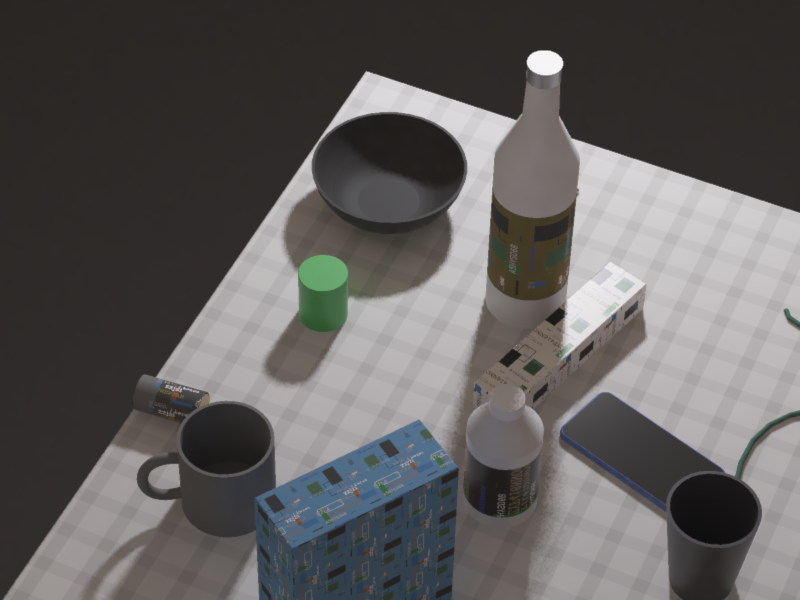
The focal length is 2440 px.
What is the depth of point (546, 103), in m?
2.087
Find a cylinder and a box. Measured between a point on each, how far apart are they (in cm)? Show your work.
Cylinder: pixel (323, 293), depth ≈ 222.4 cm
Box: pixel (566, 337), depth ≈ 221.8 cm
Gap in the image plane ≈ 22.5 cm
Depth gap = 222.4 − 221.8 = 0.6 cm
Straight-line distance = √(gap in the image plane² + depth gap²) = √(22.5² + 0.6²) = 22.5 cm
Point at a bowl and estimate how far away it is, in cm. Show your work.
Position in the image: (389, 171)
Edge pixels: (312, 173), (466, 173)
Span in pixels = 466 − 312 = 154 px
True span ≈ 14.8 cm
Distance from the camera = focal length × true span ÷ span in pixels = 2440 × 14.8 ÷ 154 = 234.5 cm
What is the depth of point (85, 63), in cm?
386.7
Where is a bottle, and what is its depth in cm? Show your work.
Position in the image: (502, 459)
Edge pixels: (465, 453), (540, 458)
Span in pixels = √((540 − 465)² + (458 − 453)²) = 75 px
True span ≈ 6.3 cm
Distance from the camera = focal length × true span ÷ span in pixels = 2440 × 6.3 ÷ 75 = 205.0 cm
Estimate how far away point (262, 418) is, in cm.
208.8
